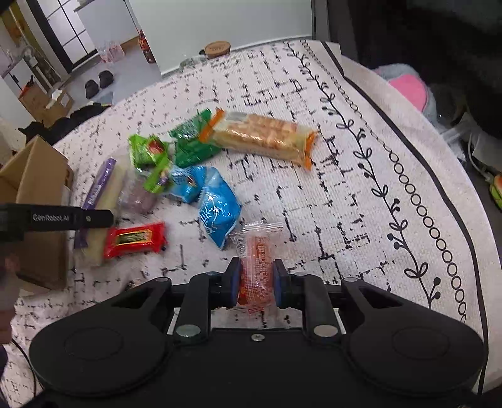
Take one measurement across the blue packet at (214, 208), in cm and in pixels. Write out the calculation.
Physical span ≈ 3.3 cm
Edges: (199, 217), (235, 197)
Span in the image = √((235 − 199)² + (217 − 197)²) = 41 px
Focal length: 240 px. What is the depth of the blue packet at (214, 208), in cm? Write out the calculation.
Depth = focal length × physical span ÷ span in the image = 240 × 3.3 ÷ 41 = 19.3 cm
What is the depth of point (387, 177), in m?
0.186
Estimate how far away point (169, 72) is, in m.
1.119
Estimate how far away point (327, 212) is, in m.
0.186
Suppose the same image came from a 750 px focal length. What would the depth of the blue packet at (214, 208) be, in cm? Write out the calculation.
Depth = focal length × physical span ÷ span in the image = 750 × 3.3 ÷ 41 = 60.4 cm
